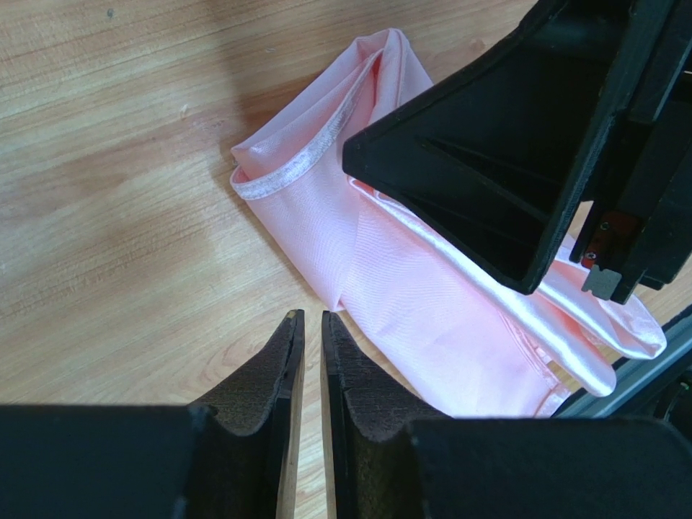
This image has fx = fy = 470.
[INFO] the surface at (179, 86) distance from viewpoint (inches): 6.6
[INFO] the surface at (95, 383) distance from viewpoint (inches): 7.0
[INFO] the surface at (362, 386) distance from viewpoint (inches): 3.5
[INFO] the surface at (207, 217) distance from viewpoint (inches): 7.3
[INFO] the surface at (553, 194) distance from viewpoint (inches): 5.0
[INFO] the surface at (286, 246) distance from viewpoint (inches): 7.9
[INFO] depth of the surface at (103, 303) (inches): 6.8
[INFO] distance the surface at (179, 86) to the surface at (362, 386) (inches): 5.3
